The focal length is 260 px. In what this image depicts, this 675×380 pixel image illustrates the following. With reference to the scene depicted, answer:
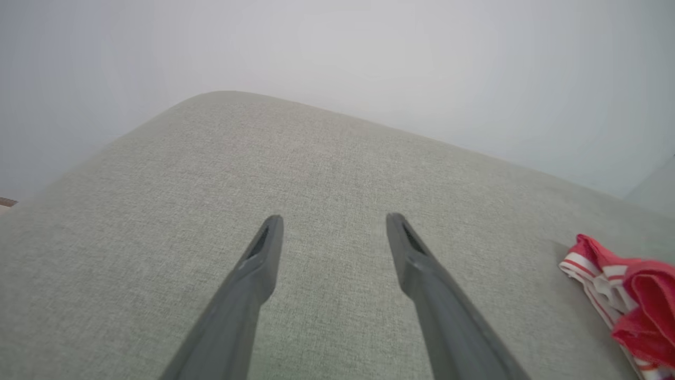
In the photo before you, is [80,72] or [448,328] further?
[80,72]

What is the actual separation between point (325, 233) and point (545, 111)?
604mm

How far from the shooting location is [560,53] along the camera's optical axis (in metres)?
0.484

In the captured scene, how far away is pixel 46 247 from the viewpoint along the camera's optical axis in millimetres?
171

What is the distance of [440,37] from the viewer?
49.3 cm

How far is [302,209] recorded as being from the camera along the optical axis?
237 mm

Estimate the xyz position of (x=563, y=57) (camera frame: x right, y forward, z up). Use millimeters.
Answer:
(451, 489, 243)

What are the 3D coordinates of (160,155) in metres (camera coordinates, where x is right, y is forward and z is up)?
(-0.188, 0.275, 0.027)

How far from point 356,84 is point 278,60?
0.566 ft

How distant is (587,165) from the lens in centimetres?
60.8

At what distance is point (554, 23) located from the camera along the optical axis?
0.457 meters

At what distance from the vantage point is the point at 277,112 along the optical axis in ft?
1.339

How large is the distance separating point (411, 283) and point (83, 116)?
825mm

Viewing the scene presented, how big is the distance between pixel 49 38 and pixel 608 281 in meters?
0.995

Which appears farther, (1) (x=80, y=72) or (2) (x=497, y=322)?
(1) (x=80, y=72)

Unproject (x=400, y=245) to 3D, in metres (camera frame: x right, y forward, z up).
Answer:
(0.022, 0.087, -0.022)

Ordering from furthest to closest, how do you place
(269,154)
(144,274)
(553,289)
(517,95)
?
(517,95) → (269,154) → (553,289) → (144,274)

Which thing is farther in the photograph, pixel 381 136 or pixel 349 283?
pixel 381 136

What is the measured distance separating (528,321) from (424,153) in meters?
0.229

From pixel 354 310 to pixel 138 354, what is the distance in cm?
12.9

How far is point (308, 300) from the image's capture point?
0.176m

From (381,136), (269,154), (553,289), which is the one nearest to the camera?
(553,289)

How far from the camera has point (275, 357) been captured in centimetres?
15.0
